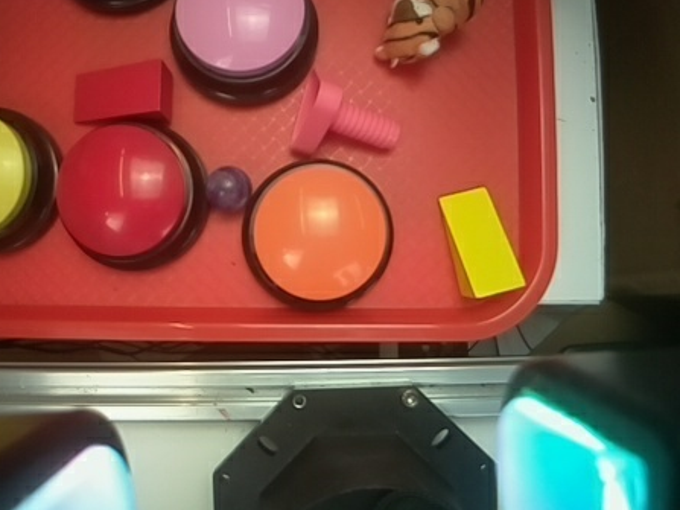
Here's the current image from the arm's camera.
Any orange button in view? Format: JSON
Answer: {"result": true}
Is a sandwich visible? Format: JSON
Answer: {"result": false}
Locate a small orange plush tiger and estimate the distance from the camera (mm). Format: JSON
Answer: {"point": [423, 14], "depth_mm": 280}
